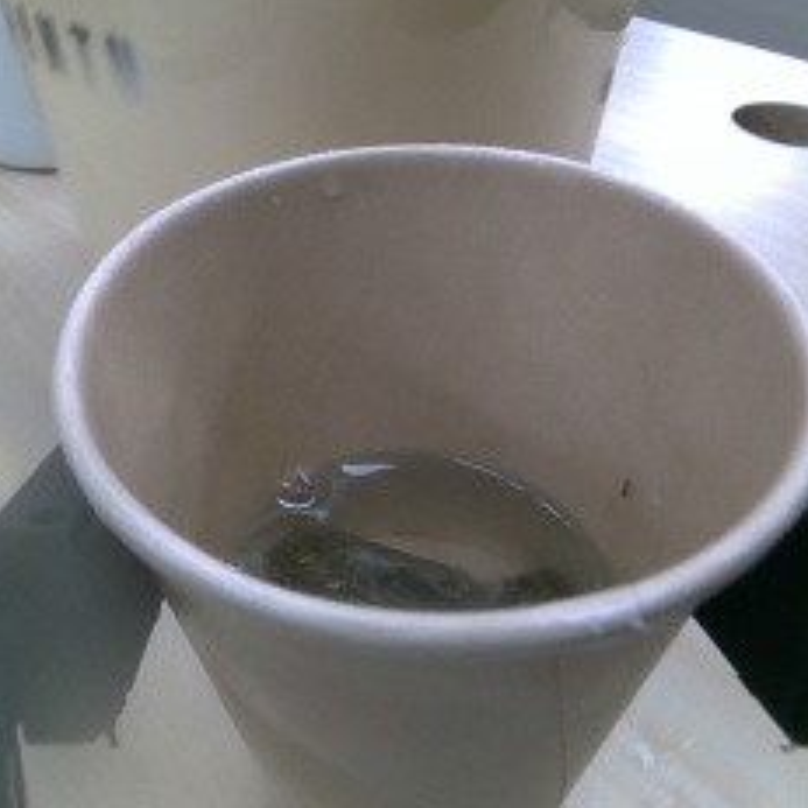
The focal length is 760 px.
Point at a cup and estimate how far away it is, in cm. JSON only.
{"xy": [215, 71], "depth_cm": 13.2}
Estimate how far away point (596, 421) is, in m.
0.108
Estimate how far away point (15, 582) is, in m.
0.069
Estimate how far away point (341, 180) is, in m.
0.097
